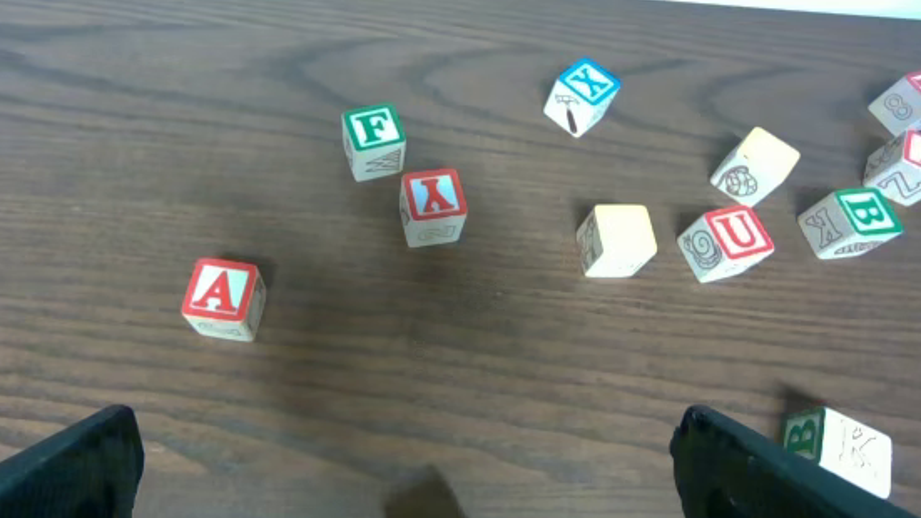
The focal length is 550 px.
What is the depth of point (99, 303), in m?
0.282
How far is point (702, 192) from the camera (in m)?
0.340
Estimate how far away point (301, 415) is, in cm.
26.3
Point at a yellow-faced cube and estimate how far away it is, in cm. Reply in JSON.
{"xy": [617, 239], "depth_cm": 28.4}
